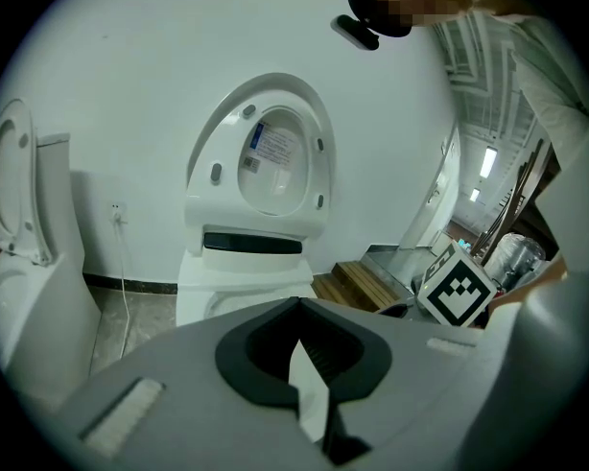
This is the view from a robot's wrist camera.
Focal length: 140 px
the point at (243, 170) depth value:
37.0 cm.
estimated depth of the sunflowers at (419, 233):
Not in view.
